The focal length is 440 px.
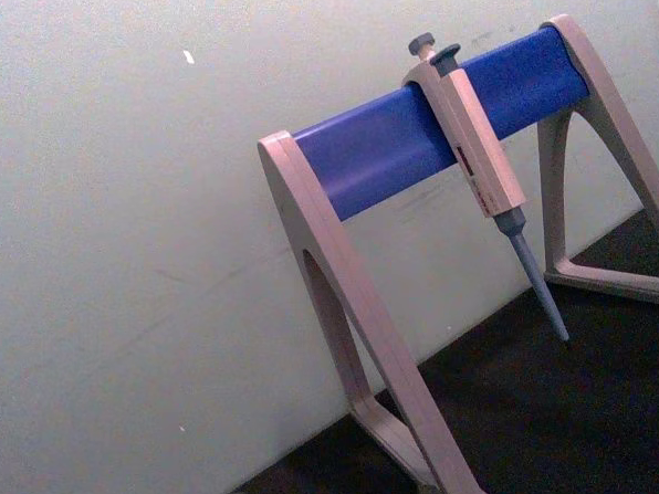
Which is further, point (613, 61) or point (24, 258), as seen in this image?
point (613, 61)

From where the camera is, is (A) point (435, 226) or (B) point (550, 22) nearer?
(B) point (550, 22)

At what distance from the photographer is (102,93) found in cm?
35.1

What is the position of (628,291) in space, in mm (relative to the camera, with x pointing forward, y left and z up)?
(407, -278, -41)

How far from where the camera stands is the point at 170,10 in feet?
1.18

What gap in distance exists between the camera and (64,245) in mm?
357

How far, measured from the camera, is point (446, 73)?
270mm

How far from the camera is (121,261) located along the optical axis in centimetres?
37.3

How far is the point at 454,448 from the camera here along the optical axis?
0.920ft

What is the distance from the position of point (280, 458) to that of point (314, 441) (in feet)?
0.14

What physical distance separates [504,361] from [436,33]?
339 millimetres

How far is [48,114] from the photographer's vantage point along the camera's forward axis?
1.119 ft

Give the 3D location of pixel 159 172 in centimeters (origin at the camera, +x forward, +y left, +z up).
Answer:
(37.5, 14.8, 6.5)

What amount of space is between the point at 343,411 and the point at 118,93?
0.38 metres

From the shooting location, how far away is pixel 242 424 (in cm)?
43.5

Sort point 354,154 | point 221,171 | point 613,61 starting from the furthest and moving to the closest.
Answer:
1. point 613,61
2. point 221,171
3. point 354,154

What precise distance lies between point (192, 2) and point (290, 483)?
1.442ft

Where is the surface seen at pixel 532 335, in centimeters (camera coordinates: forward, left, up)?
(43.4, -20.0, -8.7)

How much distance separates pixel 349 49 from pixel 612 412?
1.233 feet

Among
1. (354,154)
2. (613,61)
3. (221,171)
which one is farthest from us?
(613,61)

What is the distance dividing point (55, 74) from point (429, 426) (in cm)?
38.3

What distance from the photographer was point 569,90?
1.053ft
